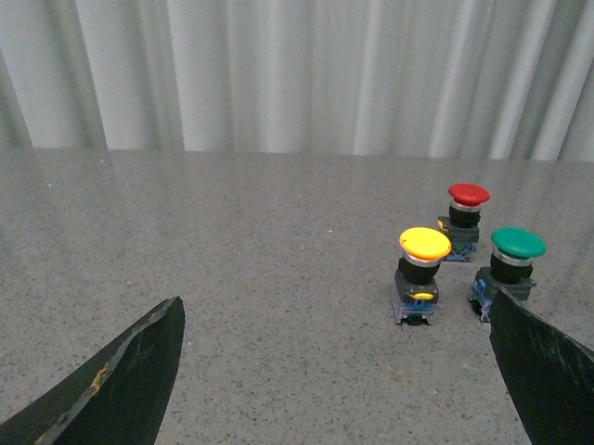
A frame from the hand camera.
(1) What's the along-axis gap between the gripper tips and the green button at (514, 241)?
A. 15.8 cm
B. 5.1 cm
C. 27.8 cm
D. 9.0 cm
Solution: A
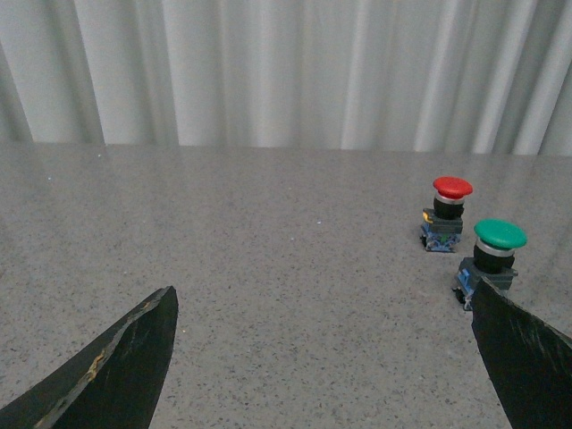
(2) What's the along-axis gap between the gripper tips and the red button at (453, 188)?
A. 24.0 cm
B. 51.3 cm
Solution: A
